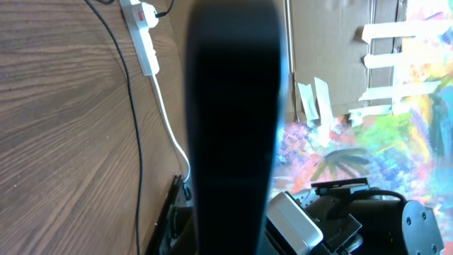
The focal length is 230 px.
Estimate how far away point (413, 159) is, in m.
1.111
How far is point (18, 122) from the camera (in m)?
0.226
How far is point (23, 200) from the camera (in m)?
0.219
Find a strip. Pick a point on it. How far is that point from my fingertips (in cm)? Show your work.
Where the fingertips would meet: at (224, 209), depth ≈ 9.5 cm
Strip: at (306, 92), depth ≈ 97.9 cm
Ahead = object depth − fingertip depth = 97.9 − 9.5 = 88.4 cm
Right of the fingertips ≈ 33.7 cm
Down from the fingertips ≈ -18.5 cm
Total distance = √(ahead² + right² + down²) = √(88.4² + 33.7² + (-18.5)²) = 96.4 cm
